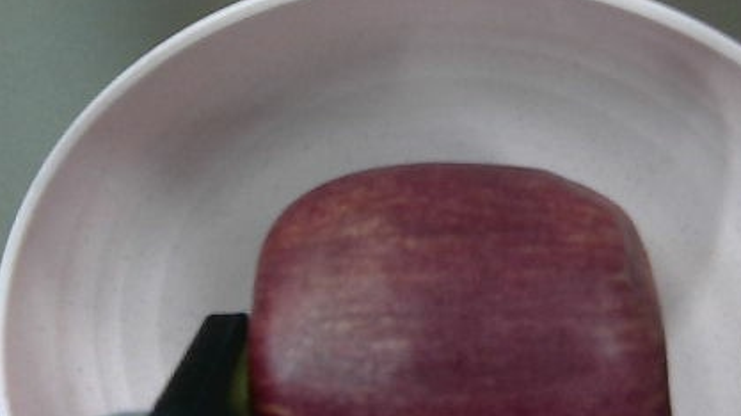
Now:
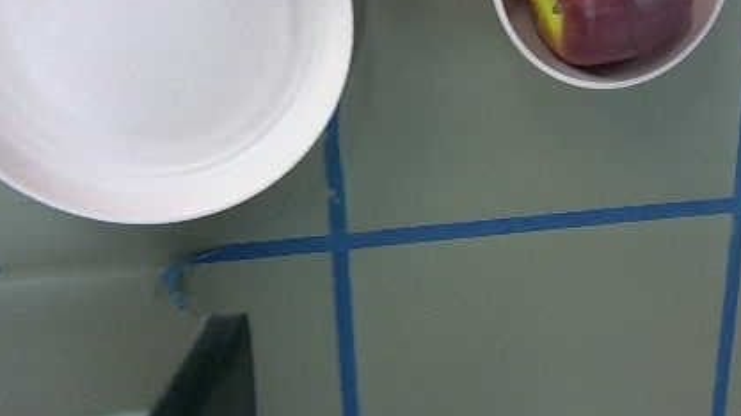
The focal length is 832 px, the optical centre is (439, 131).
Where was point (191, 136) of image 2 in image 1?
out of view
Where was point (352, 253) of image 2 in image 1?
out of view
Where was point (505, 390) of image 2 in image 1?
out of view
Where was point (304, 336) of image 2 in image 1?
out of view
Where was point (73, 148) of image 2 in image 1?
out of view
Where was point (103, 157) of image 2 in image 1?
out of view
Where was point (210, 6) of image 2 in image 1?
hidden
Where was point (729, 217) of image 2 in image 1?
out of view
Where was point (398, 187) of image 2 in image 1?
out of view
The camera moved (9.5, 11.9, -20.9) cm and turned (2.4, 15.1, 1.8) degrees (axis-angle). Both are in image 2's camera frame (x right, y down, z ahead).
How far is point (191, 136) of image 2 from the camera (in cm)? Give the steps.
Match in image 1: out of view, so can't triangulate
Estimated depth ≈ 41.7 cm
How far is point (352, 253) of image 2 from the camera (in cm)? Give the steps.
Match in image 1: out of view, so can't triangulate
Estimated depth ≈ 46.2 cm
